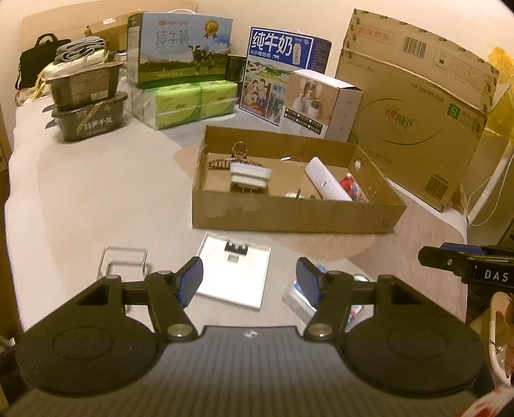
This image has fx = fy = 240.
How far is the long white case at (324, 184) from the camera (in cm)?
42.8
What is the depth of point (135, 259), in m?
0.261
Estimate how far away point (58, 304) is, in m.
0.188
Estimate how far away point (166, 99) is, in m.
0.497
